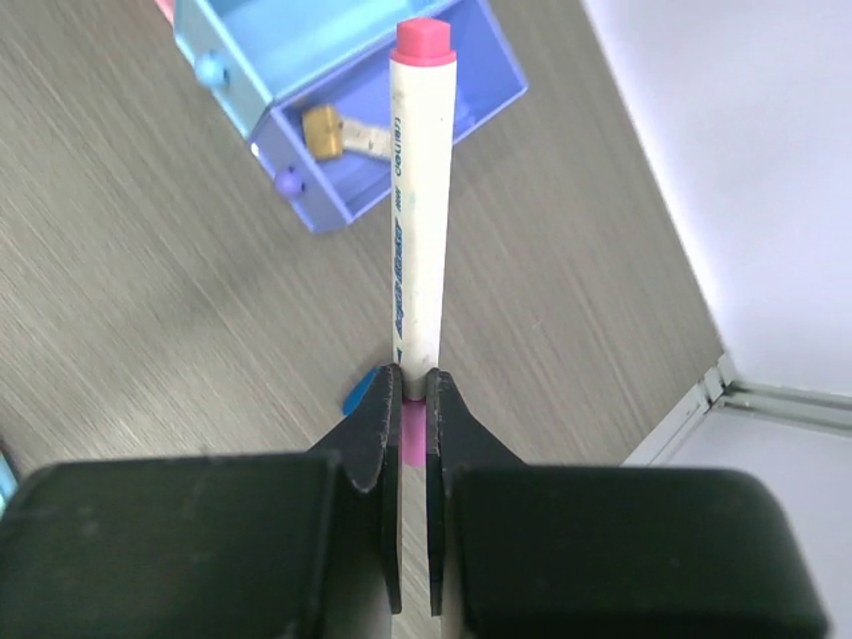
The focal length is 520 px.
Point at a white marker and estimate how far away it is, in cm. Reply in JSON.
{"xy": [424, 56], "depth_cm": 8.5}
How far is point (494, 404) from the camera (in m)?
0.441
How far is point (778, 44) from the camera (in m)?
0.393
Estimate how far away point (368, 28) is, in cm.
37.4
